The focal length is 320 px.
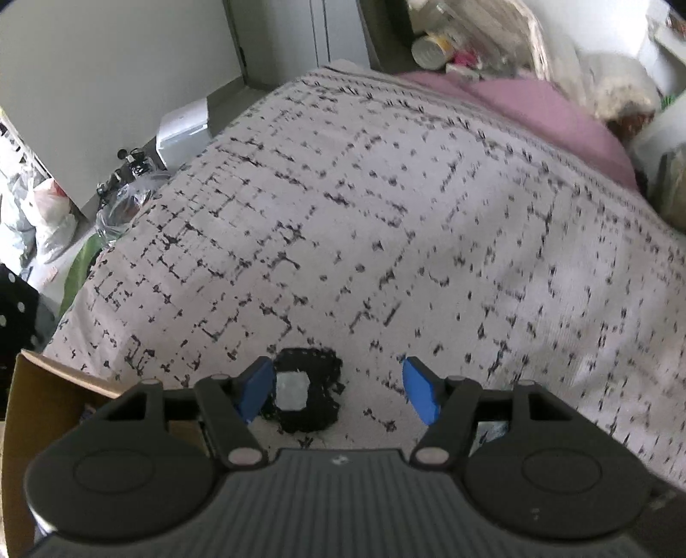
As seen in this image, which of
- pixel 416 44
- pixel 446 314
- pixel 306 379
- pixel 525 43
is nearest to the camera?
pixel 306 379

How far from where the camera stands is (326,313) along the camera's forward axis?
22.5cm

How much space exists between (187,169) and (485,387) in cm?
34.1

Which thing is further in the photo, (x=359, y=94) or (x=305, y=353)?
(x=359, y=94)

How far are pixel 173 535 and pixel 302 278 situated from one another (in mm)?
208

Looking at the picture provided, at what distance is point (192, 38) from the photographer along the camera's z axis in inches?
33.83

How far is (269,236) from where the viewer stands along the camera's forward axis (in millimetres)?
255

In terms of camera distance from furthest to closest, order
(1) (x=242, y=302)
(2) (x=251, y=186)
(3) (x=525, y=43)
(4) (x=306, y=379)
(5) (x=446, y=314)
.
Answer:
1. (3) (x=525, y=43)
2. (2) (x=251, y=186)
3. (1) (x=242, y=302)
4. (5) (x=446, y=314)
5. (4) (x=306, y=379)

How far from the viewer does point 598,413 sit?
16.1 cm

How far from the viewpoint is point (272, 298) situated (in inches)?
9.20

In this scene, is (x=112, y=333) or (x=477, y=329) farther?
(x=112, y=333)

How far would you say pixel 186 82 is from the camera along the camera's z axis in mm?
974

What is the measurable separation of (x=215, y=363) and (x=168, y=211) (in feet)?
0.53

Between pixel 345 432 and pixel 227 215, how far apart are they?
20.3 cm

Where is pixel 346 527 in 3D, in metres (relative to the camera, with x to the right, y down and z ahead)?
(0.001, 0.039, 0.041)

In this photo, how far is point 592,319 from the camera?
195 mm

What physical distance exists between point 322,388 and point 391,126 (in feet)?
0.83

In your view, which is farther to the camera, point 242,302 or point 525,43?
point 525,43

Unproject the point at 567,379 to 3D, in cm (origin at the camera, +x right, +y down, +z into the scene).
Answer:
(16.5, 6.7, 18.0)

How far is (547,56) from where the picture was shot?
0.30 meters

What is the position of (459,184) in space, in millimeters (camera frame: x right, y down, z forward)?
(106, -89, 255)

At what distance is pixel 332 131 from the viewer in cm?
29.7

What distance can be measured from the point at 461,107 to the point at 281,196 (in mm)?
228
